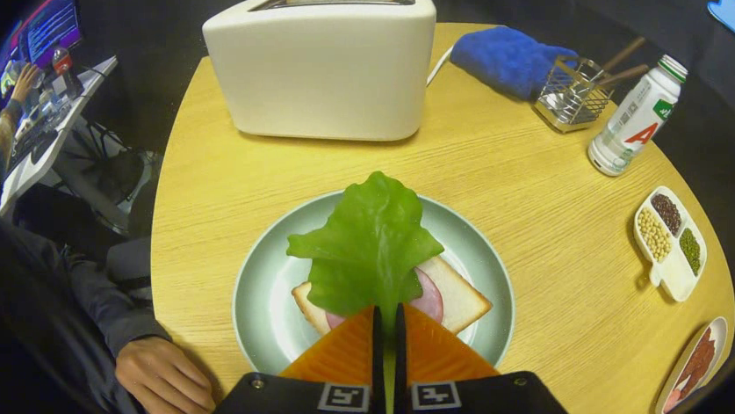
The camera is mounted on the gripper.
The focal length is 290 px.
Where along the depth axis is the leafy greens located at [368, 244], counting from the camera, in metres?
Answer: About 0.155 metres from the camera.
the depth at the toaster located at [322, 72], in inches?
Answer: 8.5 inches or so.
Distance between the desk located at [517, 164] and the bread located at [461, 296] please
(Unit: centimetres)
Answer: roughly 19.1 centimetres
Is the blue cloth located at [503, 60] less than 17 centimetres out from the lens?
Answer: Nope.
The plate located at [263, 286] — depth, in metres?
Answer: Approximately 0.198 metres.
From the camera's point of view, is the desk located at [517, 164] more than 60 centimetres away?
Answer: Nope.
